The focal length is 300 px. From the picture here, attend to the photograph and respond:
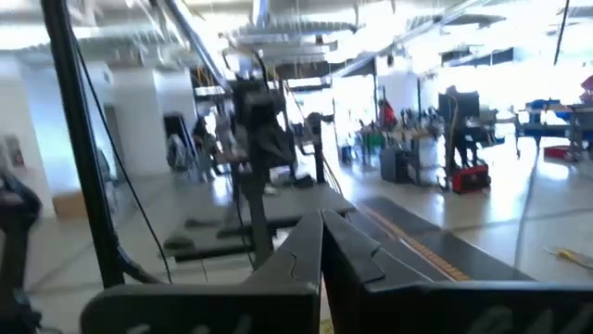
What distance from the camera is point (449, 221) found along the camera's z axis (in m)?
3.268

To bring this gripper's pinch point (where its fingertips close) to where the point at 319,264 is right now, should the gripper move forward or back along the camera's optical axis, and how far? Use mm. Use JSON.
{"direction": "back", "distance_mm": 41}

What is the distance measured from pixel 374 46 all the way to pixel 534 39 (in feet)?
7.540

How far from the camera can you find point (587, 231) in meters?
2.772

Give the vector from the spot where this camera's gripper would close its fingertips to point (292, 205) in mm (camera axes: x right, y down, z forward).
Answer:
(-19, 139, 1198)

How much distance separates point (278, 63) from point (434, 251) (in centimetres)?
375.5

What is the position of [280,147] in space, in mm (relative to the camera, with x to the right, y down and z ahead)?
(-21, -31, 443)

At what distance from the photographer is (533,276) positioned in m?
2.188

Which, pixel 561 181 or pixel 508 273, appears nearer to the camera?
pixel 508 273

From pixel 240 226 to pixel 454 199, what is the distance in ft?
11.399

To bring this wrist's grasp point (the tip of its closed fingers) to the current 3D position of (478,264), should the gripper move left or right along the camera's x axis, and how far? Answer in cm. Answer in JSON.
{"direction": "right", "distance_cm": 146.3}

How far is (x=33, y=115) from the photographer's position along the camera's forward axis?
402.9 centimetres

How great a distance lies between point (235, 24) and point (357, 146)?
276.4cm

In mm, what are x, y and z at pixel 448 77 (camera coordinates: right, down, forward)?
(2548, -1506, 4936)

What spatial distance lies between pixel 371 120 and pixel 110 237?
5031 mm

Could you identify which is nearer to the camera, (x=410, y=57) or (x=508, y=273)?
(x=508, y=273)

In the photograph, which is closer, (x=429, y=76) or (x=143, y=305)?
(x=143, y=305)

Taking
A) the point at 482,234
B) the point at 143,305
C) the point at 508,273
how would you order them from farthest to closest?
the point at 482,234 > the point at 508,273 > the point at 143,305

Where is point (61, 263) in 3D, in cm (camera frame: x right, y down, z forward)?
(-230.1, 92.9, 295.1)

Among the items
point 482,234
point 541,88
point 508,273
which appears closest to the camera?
point 508,273

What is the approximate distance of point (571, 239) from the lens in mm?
2649

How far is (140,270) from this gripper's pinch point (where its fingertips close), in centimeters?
73.8

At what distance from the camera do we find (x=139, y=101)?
15.148ft

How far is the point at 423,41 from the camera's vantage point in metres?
4.924

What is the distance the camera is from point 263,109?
0.477 m

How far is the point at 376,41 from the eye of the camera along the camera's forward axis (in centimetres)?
503.1

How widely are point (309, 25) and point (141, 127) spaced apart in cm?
301.7
